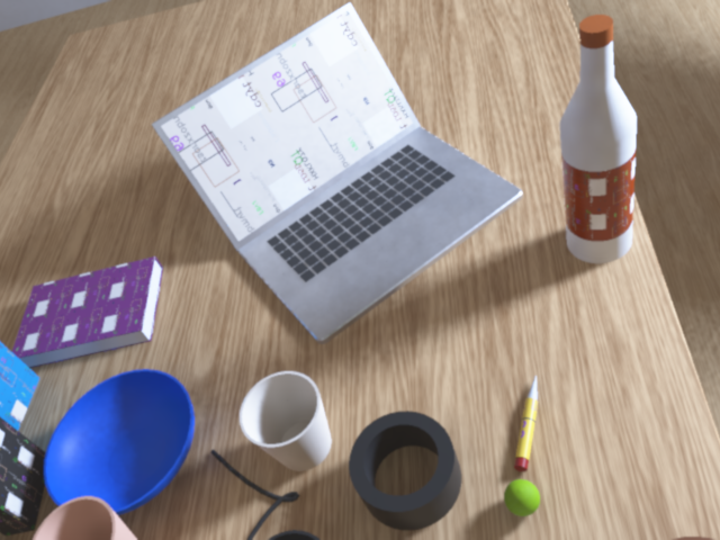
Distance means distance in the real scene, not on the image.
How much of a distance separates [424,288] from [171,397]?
1.123 ft

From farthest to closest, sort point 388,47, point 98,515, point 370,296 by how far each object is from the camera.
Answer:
point 388,47
point 370,296
point 98,515

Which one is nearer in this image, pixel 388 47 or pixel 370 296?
pixel 370 296

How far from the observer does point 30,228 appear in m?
1.21

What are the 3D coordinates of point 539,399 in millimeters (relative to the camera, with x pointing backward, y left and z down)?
(-759, -192, 139)

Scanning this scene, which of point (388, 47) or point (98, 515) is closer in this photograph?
point (98, 515)

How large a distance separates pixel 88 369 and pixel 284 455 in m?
0.38

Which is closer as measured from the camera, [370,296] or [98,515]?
[98,515]

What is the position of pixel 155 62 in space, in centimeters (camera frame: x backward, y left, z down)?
(-148.7, 43.2, -43.9)

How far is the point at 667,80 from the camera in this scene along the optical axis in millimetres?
1977

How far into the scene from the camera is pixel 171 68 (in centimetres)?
145.3

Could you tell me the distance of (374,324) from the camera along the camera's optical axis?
883 millimetres

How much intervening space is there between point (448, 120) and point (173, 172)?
18.67 inches

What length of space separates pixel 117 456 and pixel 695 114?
1.68 meters

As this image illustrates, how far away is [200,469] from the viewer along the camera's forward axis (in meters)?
0.81

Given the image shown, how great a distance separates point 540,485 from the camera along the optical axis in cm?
69.9

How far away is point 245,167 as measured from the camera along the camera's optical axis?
101.3 centimetres

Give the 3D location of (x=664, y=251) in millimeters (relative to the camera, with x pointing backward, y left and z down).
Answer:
(-1608, -689, -42)

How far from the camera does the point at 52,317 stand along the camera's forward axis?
100.6cm

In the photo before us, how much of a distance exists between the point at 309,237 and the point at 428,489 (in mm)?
432

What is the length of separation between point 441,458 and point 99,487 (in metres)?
0.41

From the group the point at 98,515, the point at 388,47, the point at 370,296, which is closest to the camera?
the point at 98,515

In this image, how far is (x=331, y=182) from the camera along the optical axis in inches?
41.63
